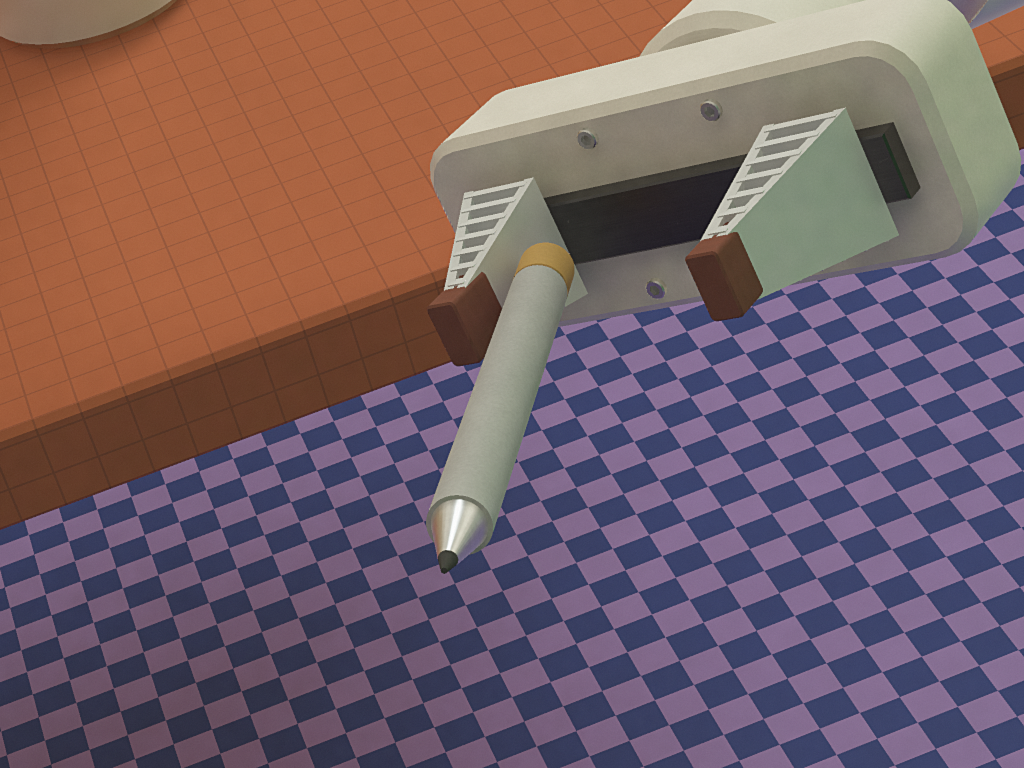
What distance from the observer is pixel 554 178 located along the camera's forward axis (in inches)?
25.57

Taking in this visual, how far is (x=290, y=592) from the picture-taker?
2.110 metres

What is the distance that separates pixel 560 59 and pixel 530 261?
26.1 cm

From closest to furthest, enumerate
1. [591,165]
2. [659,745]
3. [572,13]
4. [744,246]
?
[744,246] → [591,165] → [572,13] → [659,745]

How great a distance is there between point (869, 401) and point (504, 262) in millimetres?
1530

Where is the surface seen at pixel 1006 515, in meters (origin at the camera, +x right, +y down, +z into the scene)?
(0.347, 0.092, 1.991)

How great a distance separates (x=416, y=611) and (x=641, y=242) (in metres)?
1.435

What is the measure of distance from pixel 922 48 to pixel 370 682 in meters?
1.451

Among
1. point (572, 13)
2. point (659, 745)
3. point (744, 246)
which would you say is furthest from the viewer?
point (659, 745)

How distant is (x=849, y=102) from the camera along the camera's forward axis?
59.8cm

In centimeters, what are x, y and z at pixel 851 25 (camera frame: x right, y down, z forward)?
(7.2, -7.6, 60.4)

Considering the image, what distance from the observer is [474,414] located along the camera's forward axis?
0.552 m

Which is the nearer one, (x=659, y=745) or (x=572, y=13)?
(x=572, y=13)

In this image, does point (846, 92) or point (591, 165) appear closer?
point (846, 92)

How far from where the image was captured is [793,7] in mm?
643

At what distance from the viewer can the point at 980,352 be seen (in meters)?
2.155

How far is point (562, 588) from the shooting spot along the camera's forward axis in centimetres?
204.0

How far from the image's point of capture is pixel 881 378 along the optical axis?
2.158m

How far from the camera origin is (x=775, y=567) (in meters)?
2.003

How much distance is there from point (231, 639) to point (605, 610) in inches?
11.12

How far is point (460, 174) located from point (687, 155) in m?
0.062

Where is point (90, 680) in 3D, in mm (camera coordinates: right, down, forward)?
(-309, 217, 2079)
